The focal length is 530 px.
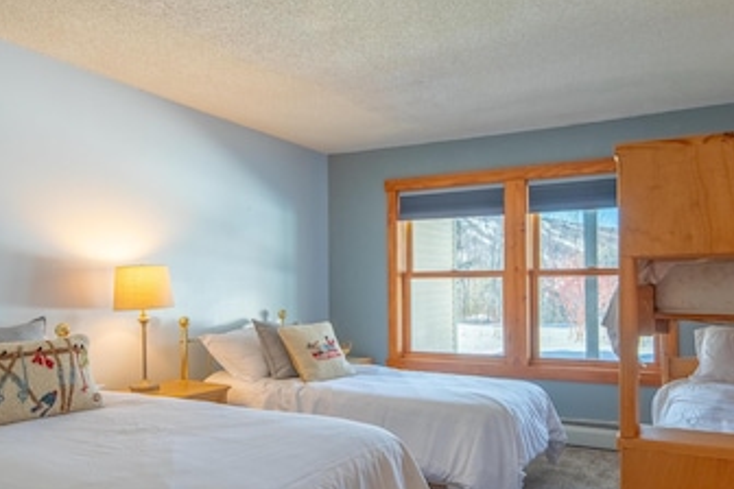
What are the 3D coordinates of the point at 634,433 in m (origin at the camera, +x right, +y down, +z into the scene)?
(0.76, 0.53, 1.37)

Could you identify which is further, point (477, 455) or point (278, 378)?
point (278, 378)

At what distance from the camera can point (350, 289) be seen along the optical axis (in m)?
5.09

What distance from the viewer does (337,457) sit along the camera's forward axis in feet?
5.52

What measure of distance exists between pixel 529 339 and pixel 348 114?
232 centimetres

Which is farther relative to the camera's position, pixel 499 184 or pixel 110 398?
pixel 499 184

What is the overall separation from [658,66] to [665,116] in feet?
3.04

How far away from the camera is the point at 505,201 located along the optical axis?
173 inches

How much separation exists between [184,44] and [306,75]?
69 centimetres

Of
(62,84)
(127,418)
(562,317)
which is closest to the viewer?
(127,418)

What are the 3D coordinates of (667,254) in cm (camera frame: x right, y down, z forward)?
(80, 3, 131)

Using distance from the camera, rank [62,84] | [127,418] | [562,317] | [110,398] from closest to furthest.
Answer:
[127,418] < [110,398] < [62,84] < [562,317]

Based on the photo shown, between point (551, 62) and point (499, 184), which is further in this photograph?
point (499, 184)

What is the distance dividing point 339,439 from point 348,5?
1.88 meters

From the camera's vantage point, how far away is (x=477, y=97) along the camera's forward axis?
3621 mm

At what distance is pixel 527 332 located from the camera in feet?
13.9

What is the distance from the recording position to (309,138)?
476 cm

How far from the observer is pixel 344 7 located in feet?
8.22

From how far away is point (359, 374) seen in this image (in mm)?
3713

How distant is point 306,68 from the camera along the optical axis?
10.5 ft

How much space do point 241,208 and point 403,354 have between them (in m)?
1.93

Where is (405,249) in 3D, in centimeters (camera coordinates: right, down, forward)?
(40, 7, 498)

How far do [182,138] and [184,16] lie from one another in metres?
1.38
